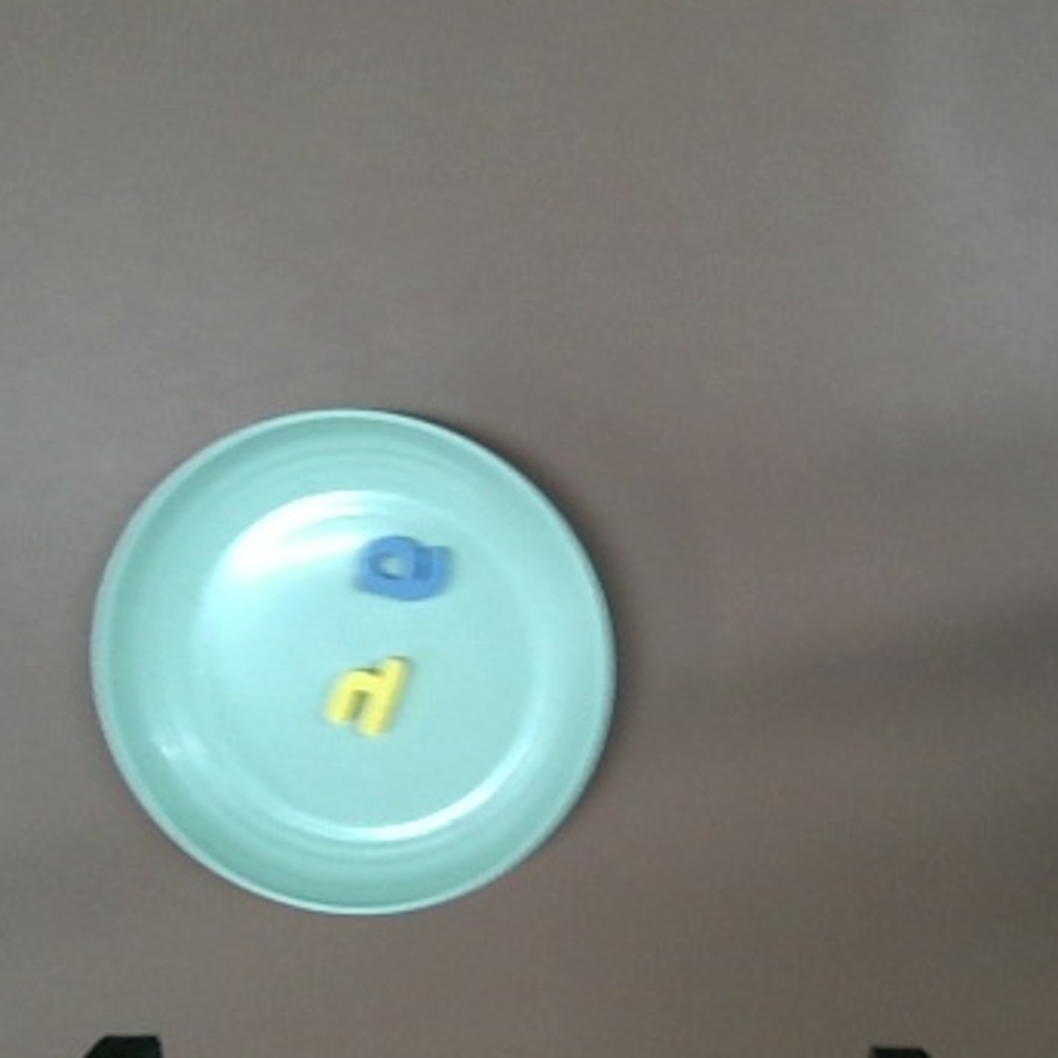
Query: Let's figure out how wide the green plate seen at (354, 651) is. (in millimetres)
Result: 201 millimetres
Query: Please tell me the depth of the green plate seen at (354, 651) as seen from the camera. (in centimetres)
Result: 48 centimetres
